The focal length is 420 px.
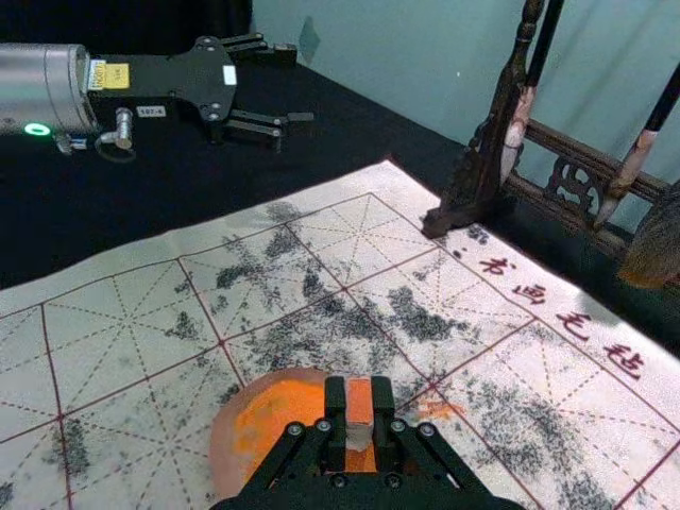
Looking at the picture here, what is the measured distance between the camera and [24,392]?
25.1 centimetres

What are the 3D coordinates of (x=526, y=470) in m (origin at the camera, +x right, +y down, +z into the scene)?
(0.100, 0.114, 0.219)

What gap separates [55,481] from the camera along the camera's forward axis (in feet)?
0.702

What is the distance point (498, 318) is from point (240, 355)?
181 millimetres

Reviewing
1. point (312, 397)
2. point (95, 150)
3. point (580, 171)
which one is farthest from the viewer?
point (95, 150)

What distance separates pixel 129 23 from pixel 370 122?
1.689 ft

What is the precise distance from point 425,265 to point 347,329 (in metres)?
0.093

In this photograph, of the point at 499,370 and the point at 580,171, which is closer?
the point at 499,370

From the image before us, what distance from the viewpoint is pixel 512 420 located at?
0.788 ft

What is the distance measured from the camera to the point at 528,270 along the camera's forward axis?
33.6cm

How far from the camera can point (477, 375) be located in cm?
26.2

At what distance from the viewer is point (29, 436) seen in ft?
0.758

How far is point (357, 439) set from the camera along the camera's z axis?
0.157 metres

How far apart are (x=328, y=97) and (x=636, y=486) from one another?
563 mm

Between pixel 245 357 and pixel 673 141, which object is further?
pixel 673 141

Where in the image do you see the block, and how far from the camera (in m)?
(360, 402), 0.155 m

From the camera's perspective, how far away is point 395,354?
275 millimetres

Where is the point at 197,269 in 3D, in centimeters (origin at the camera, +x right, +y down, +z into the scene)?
(-11.2, 1.1, 33.4)
